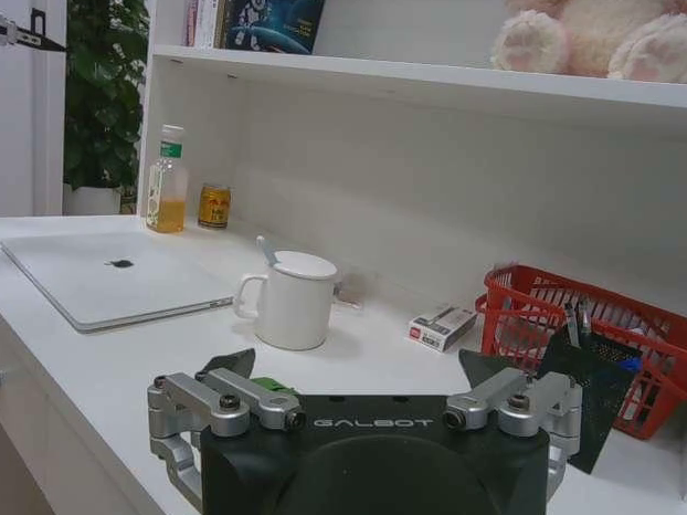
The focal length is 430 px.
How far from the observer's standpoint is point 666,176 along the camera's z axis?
559 millimetres

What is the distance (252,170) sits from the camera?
1.037 m

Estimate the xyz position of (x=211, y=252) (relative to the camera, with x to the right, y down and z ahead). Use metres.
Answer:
(-0.241, -0.009, 0.784)

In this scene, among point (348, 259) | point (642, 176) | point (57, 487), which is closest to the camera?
point (57, 487)

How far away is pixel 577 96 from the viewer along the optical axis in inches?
16.14

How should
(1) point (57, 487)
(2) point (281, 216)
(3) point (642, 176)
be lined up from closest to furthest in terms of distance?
(1) point (57, 487) → (3) point (642, 176) → (2) point (281, 216)

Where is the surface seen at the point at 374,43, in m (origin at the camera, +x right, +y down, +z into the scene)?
(0.058, -0.398, 0.801)

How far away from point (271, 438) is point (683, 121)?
49.9 centimetres

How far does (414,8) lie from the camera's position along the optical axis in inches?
29.35

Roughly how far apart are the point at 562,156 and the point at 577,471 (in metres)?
0.427

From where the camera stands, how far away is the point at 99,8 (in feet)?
7.599

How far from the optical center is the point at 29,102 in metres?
1.850

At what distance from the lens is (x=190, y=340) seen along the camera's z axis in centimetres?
48.1

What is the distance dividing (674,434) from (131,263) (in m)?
0.728

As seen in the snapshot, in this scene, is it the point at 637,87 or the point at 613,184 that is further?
the point at 613,184

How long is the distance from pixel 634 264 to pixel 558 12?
1.121ft

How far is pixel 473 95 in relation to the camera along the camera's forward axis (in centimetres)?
52.6

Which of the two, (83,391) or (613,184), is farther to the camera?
(613,184)

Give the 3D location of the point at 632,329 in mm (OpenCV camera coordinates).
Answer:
(371, 93, 555)

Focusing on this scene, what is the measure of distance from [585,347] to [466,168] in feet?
1.206

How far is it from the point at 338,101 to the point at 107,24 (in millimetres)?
2218

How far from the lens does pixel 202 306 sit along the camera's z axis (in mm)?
555
